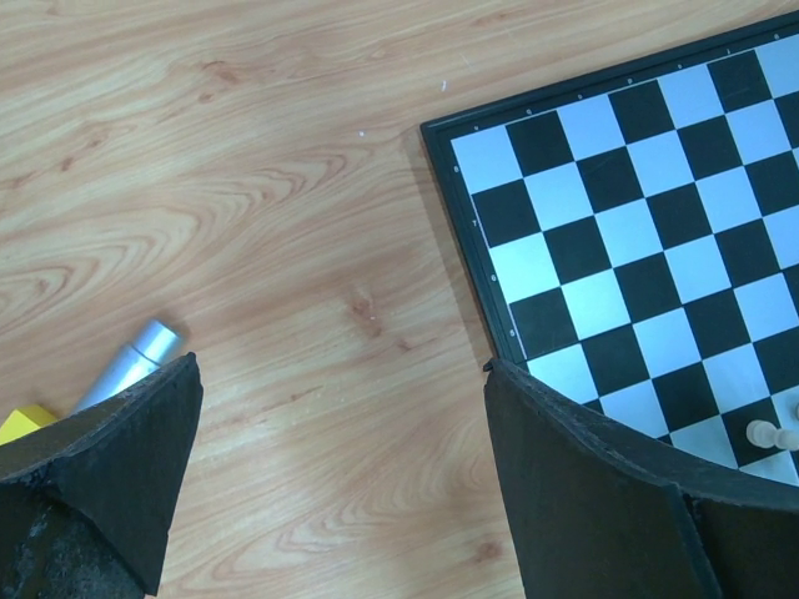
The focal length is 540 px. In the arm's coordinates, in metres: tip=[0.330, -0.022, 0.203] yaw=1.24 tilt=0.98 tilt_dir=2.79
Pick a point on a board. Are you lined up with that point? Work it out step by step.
Board: pixel (652, 184)
Going straight down, the gripper lands at: (333, 359)
Offset right in the picture ~ 0.199 m
Offset up in the picture ~ 0.112 m
Picture right, in the arm's axes = (cos(yaw), sin(yaw)) = (cos(1.24), sin(1.24)) = (0.325, 0.946)
Picture up, in the arm's axes = (-sin(yaw), cos(yaw)) = (-0.946, 0.325)
Move = offset right * picture right + offset up * picture up = 0.199 * (0.325, 0.946) + 0.112 * (-0.946, 0.325) = (-0.041, 0.225) m
Target = tip + move = (0.330, -0.022) + (-0.041, 0.225) = (0.289, 0.203) m
Distance to move = sqrt((-0.041)**2 + 0.225**2) = 0.229 m
Lined up (within 0.02 m)? 0.229 >= 0.02, so no
